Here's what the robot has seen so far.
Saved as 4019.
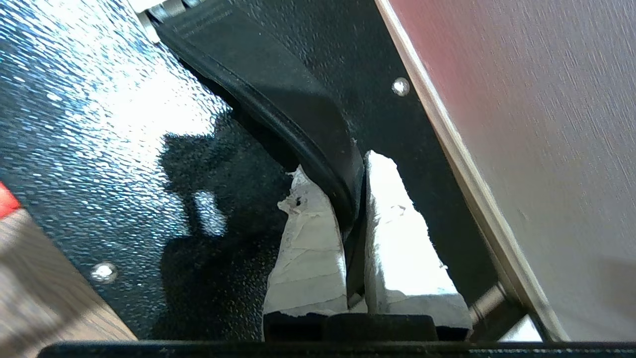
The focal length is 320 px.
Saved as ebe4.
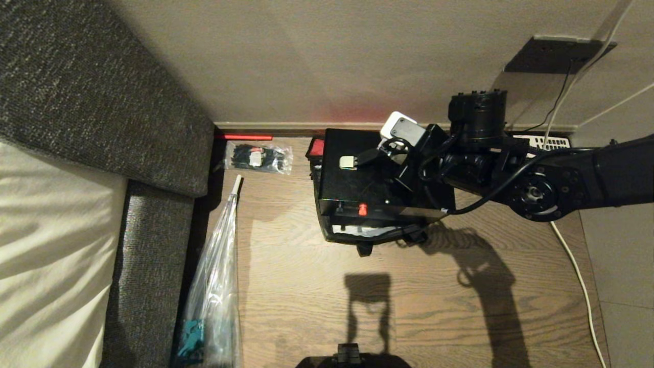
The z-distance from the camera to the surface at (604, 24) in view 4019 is 19.5 centimeters.
